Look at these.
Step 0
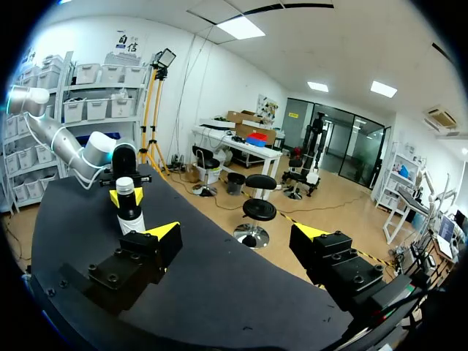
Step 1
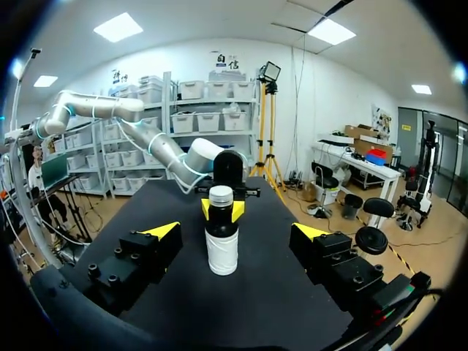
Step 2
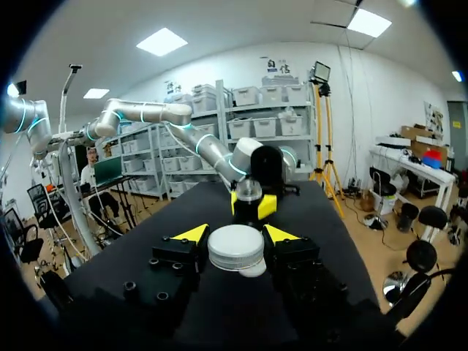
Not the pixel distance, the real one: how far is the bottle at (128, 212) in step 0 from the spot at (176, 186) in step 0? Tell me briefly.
It's about 196 cm.
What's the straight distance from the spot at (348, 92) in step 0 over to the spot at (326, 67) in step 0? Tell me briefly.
The distance is about 118 cm.
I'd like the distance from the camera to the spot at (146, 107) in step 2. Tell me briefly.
It's roughly 57 cm from the lens.
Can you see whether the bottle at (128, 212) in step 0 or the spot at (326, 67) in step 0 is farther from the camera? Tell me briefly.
The spot at (326, 67) in step 0 sits farther back.
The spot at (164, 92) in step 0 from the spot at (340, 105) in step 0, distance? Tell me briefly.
Somewhere around 472 cm.
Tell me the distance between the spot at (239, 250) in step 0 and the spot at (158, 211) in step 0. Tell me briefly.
Looks like 31 cm.
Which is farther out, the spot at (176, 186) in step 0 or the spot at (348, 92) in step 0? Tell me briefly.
Farther: the spot at (348, 92) in step 0
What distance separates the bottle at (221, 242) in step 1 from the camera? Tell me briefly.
Around 25 cm.
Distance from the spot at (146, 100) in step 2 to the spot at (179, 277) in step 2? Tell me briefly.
The distance is about 367 cm.
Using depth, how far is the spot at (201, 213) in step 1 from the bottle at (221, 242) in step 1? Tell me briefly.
Straight line: 30 cm.
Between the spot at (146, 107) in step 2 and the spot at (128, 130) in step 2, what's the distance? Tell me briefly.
It comes to 281 cm.
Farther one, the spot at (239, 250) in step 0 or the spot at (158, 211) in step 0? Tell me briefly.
The spot at (158, 211) in step 0, I'd say.
